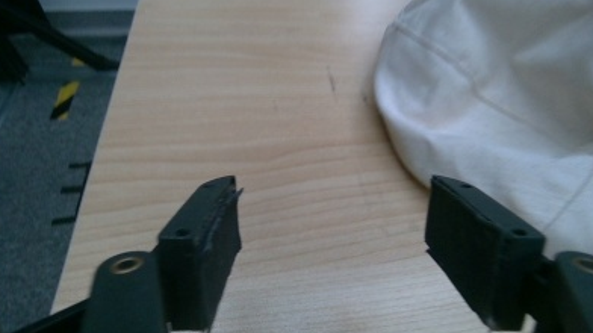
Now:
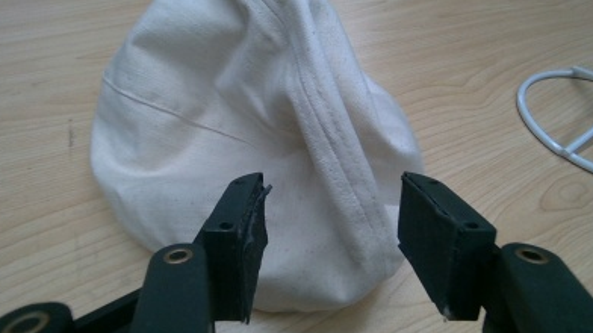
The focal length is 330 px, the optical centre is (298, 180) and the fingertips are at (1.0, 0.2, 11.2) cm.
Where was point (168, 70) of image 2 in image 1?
[480, 34]
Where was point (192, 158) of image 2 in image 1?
[468, 127]
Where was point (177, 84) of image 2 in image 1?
[483, 50]
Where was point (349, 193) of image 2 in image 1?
out of view
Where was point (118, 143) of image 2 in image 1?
[404, 95]
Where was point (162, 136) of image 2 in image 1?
[453, 98]
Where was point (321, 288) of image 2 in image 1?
out of view
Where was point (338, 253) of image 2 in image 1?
out of view
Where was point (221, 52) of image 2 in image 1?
[544, 26]
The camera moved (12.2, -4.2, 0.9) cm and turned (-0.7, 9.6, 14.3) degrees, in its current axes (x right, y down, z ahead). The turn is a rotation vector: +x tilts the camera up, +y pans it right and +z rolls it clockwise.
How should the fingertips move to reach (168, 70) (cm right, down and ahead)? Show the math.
In image 1: (480, 34)
Lens distortion: small
Without the rotation = (480, 34) rotated by (0.7, -9.6, -14.3) degrees = (376, 7)
Disparity in x = 376 - 168 = 208 px
Pixels from centre = 376 - 298 = 78 px
Depth = (focal length · move right - pixels from centre · move ahead) / disparity = (330 · 12.2 - 78 · 0.9) / 208 = (4026 - 70.2) / 208 = 3955.8 / 208 = 19.0 cm
Right of the camera = (x - centre x) · depth / focal length = (168 - 298) · 19.0 / 330 = -7.5 cm
Down from the camera = (y - centre y) · depth / focal length = (70 - 180) · 19.0 / 330 = -6.3 cm
From the fingertips = (right, down, depth) - fingertips = (-7.5, -6.3, 19.0) - (1.0, 0.2, 11.2) = (-8.5, -6.5, 7.8) cm
Between the fingers? no
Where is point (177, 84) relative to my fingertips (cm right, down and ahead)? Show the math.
In image 1: (483, 50)
Lens distortion: small
Without the rotation = (483, 50) rotated by (0.7, -9.6, -14.3) degrees = (382, 22)
Disparity in x = 382 - 177 = 205 px
Pixels from centre = 382 - 298 = 84 px
Depth = (focal length · move right - pixels from centre · move ahead) / disparity = (330 · 12.2 - 84 · 0.9) / 205 = (4026 - 75.6) / 205 = 3950.4 / 205 = 19.3 cm
Right of the camera = (x - centre x) · depth / focal length = (177 - 298) · 19.3 / 330 = -7.1 cm
Down from the camera = (y - centre y) · depth / focal length = (84 - 180) · 19.3 / 330 = -5.6 cm
From the fingertips = (right, down, depth) - fingertips = (-7.1, -5.6, 19.3) - (1.0, 0.2, 11.2) = (-8.1, -5.8, 8.1) cm
Between the fingers? no
